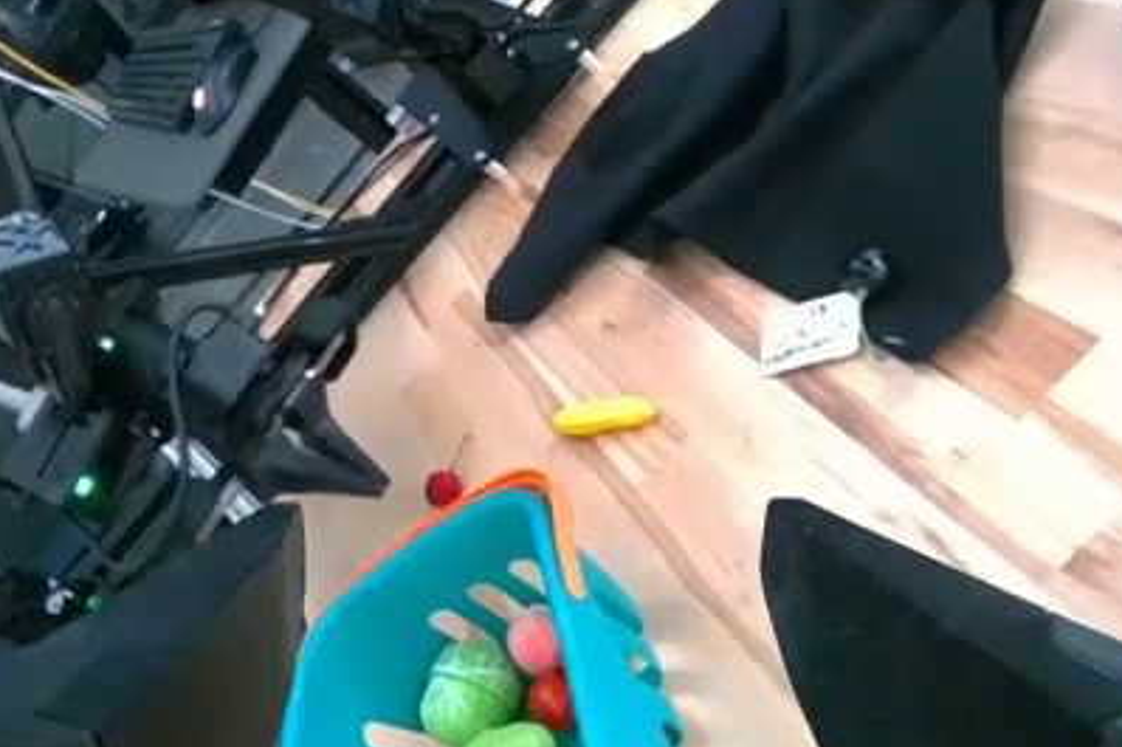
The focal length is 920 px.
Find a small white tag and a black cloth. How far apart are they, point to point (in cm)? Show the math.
Small white tag: pixel (813, 328), depth ≈ 43.7 cm
Black cloth: pixel (793, 139), depth ≈ 46.7 cm
Offset across the image ≈ 9.9 cm
Depth offset = 46.7 - 43.7 = 3.0 cm
Straight-line distance = √(offset across the image² + depth offset²) = √(9.9² + 3.0²) = 10.3 cm
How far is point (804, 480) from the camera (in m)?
0.407
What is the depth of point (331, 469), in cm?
56.7
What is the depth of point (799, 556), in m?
0.095
